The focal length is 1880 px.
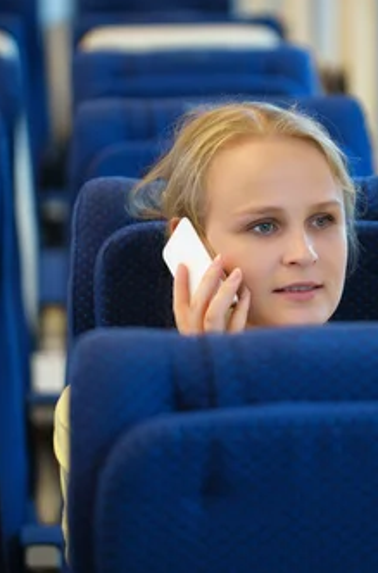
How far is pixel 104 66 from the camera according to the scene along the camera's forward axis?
4257 mm

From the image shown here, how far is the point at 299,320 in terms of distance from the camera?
1995mm

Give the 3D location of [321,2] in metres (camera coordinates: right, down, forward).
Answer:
(0.58, -1.24, 8.16)

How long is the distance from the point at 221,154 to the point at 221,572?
0.73 metres

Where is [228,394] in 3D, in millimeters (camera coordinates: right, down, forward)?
(32, 88, 1536)

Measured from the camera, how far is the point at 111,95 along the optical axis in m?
4.02

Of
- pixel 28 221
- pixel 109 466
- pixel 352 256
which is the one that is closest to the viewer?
pixel 109 466

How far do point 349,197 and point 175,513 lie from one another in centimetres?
81

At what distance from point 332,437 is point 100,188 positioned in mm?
1049

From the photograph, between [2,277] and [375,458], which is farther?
[2,277]

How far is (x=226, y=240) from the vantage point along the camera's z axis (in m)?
2.03

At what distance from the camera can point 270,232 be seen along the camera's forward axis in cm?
204

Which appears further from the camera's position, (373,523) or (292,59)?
(292,59)

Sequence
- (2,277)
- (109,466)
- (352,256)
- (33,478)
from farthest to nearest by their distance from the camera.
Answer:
(33,478) > (2,277) > (352,256) > (109,466)

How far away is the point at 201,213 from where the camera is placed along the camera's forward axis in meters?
2.13

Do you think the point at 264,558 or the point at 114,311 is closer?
the point at 264,558

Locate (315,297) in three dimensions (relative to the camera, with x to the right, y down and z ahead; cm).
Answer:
(13, 1, 200)

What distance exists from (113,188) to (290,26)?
242 inches

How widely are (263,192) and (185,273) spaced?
130 mm

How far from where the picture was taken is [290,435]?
4.83ft

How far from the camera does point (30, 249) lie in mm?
4847

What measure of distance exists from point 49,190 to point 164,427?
578cm

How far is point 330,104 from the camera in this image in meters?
3.25
